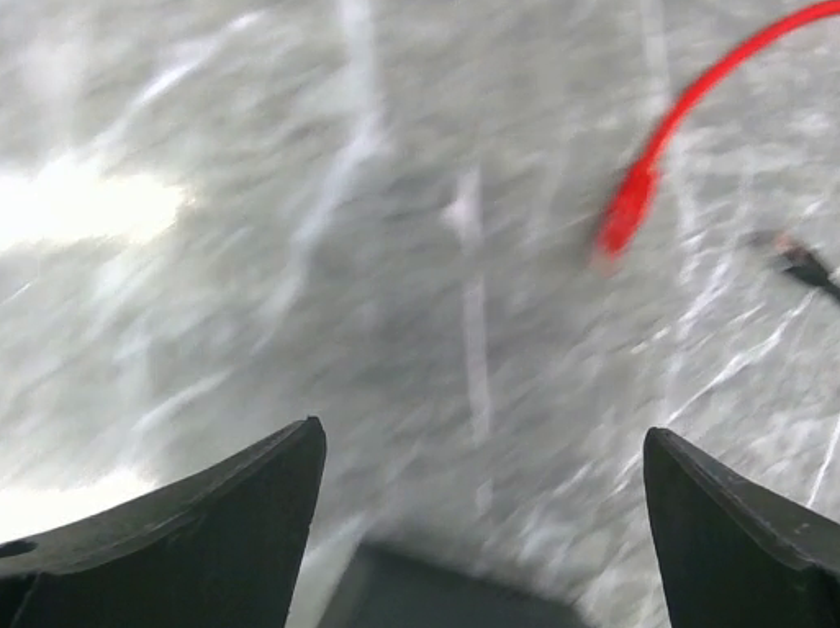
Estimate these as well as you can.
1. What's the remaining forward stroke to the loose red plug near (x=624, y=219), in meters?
0.109 m.
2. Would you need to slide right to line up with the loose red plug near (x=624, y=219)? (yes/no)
Yes.
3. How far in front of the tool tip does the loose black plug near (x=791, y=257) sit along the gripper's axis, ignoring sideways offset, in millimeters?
133 mm.
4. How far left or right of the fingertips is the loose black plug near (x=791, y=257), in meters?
0.129 m right.
